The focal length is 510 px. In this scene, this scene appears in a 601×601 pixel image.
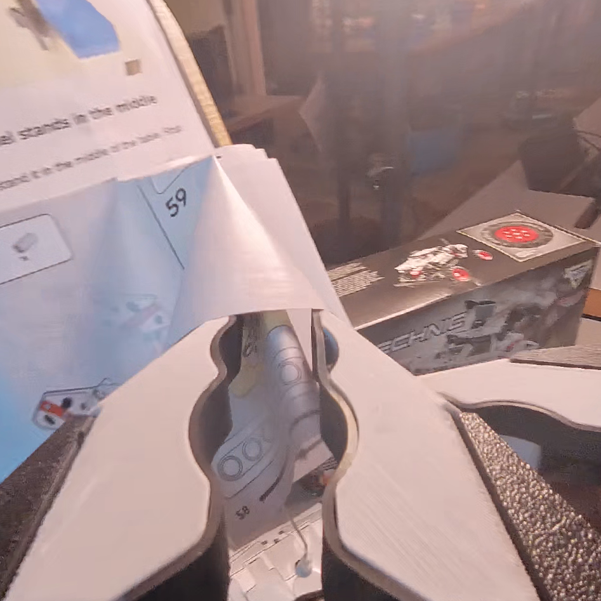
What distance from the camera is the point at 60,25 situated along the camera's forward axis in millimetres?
208

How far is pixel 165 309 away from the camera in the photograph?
7.95 inches

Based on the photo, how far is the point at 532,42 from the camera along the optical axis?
2.387 metres

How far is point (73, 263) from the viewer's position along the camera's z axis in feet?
0.597

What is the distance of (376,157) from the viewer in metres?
0.553

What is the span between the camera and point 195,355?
0.360 ft

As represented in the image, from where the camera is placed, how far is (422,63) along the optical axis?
7.472 ft

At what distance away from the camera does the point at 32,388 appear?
163 millimetres
